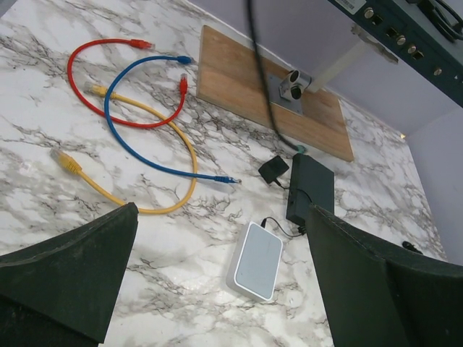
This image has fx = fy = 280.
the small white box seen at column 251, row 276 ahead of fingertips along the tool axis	69 mm
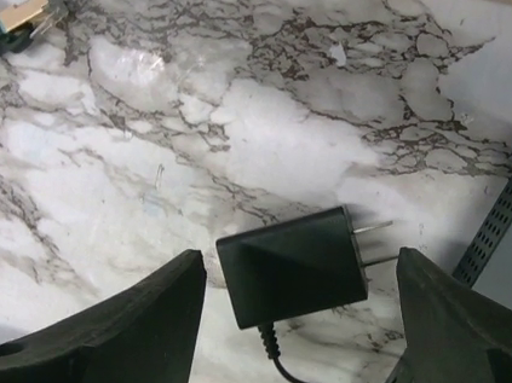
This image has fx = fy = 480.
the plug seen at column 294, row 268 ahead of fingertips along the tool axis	8 mm
